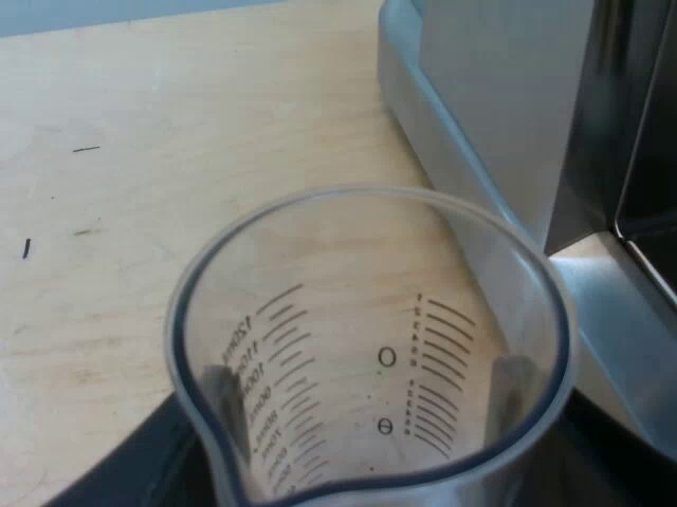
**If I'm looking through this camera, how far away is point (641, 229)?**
The range from the camera to point (641, 229) is 175 mm.

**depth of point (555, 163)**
The distance from the camera to point (555, 163) comes out to 166 mm.

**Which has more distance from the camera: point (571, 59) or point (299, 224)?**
Between point (299, 224) and point (571, 59), the more distant from the lens is point (571, 59).

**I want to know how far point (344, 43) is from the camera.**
In this image, the depth of point (344, 43) is roughly 388 mm.

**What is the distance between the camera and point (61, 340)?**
Measured from the camera, point (61, 340) is 232 mm away.

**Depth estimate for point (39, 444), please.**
The distance from the camera to point (39, 444) comes out to 203 mm.

